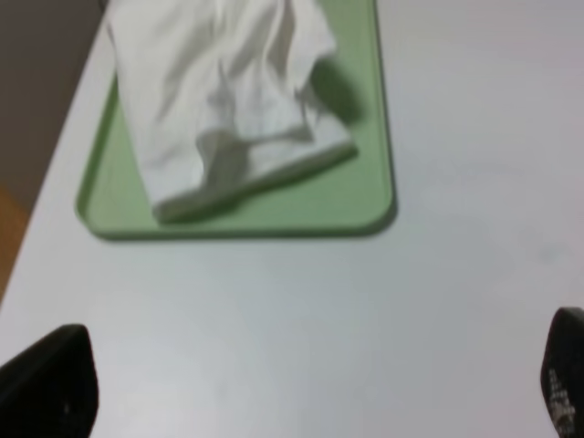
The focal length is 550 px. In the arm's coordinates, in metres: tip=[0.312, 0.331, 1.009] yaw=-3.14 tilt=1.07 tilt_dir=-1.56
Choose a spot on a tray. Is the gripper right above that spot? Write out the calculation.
Tray: at (366, 196)
Spot straight below the gripper: below the picture
Offset right in the picture ≈ 0.044 m
Offset up in the picture ≈ 0.202 m
Picture right, in the arm's axes = (cos(yaw), sin(yaw)) = (cos(-3.14), sin(-3.14)) = (-1.000, -0.002)
Picture up, in the arm's axes = (-sin(yaw), cos(yaw)) = (0.002, -1.000)
Move = offset right × picture right + offset up × picture up = 0.044 × (-1.000, -0.002) + 0.202 × (0.002, -1.000) = (-0.044, -0.202) m
Target = tip + move = (0.312, 0.331) + (-0.044, -0.202) = (0.268, 0.129) m
Distance to move = √((-0.044)² + (-0.202)²) = 0.207 m
Lined up (within 0.02 m)? 0.207 ≥ 0.02, so no
